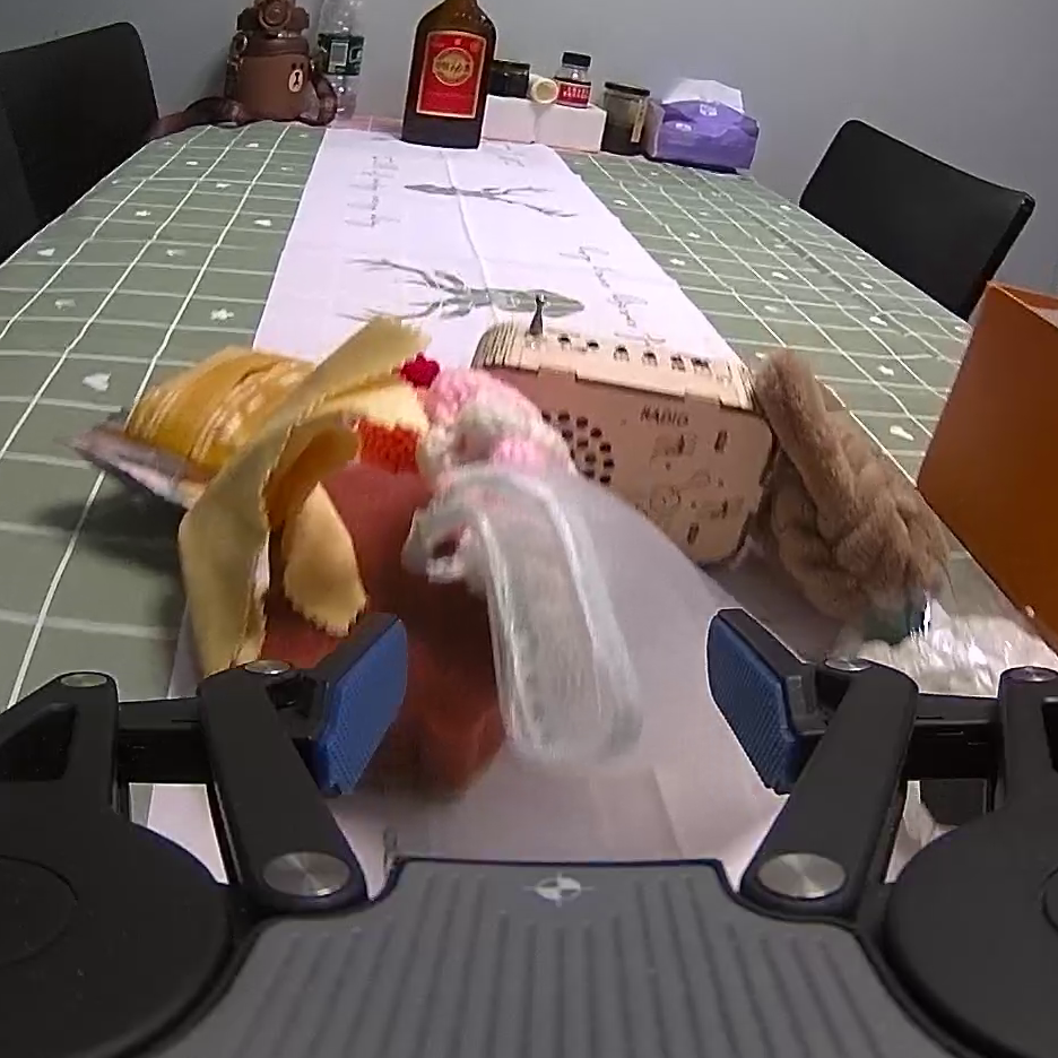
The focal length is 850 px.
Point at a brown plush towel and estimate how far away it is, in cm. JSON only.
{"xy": [850, 528], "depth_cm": 27.4}
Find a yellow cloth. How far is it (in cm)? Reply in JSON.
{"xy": [267, 492], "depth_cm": 21.2}
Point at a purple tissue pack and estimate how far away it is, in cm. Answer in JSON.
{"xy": [700, 135], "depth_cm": 110.4}
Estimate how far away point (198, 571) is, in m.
0.22
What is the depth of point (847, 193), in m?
1.02
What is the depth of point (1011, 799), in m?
0.06
